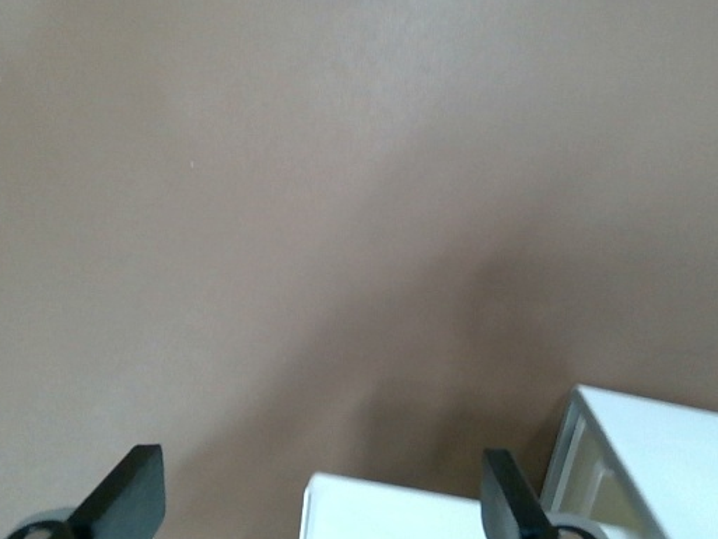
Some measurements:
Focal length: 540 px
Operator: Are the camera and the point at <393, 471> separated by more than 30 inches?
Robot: no
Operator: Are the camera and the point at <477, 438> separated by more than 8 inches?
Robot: yes
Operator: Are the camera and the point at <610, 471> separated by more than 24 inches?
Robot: no
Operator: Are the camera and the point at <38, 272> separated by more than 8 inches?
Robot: yes
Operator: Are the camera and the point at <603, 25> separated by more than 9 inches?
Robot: yes
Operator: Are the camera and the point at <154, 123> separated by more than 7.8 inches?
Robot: yes
